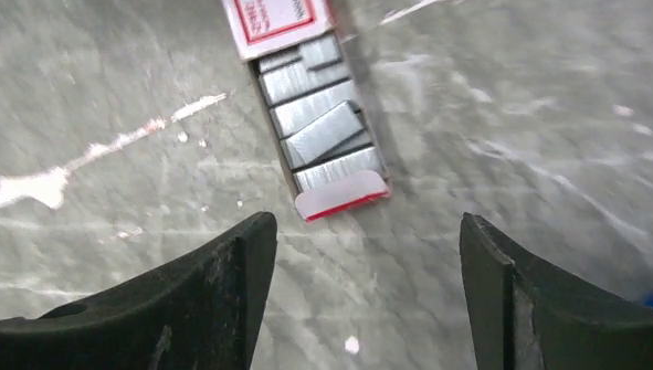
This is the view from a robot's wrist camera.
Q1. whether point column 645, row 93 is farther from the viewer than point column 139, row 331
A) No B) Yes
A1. B) Yes

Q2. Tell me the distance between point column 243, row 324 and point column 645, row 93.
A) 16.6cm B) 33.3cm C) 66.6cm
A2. A) 16.6cm

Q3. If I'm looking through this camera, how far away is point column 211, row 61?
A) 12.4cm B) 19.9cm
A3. B) 19.9cm

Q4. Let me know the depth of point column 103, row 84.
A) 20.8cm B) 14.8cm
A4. A) 20.8cm

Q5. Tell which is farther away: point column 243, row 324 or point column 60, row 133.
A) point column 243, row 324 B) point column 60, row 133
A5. B) point column 60, row 133

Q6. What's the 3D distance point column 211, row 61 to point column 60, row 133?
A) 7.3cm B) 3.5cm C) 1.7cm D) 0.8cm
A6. A) 7.3cm

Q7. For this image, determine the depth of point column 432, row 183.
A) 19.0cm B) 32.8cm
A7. A) 19.0cm

